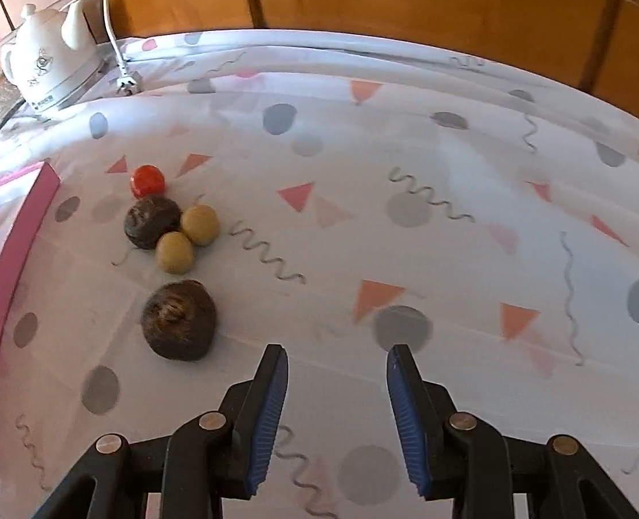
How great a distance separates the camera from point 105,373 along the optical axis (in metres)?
0.187

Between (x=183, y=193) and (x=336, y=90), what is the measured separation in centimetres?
15.0

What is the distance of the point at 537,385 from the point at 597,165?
176 millimetres

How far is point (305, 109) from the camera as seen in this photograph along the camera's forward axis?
0.915 ft

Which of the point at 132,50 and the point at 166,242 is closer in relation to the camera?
the point at 166,242

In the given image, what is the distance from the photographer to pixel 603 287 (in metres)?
0.167

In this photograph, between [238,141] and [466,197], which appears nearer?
[466,197]

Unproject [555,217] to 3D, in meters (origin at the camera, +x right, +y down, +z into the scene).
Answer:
(0.149, -0.027, 0.187)

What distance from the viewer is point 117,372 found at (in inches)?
7.38

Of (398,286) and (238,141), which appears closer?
(398,286)

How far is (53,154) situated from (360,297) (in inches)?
16.18

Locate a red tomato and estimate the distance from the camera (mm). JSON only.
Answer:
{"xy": [148, 181], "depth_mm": 248}

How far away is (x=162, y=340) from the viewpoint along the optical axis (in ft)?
0.583

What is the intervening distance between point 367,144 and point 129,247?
200mm

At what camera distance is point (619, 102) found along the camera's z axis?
9.57 inches

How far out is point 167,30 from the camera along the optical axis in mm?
413

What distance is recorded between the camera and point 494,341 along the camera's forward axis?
17.6 centimetres

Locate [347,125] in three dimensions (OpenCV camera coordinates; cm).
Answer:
(2.2, -10.7, 26.9)
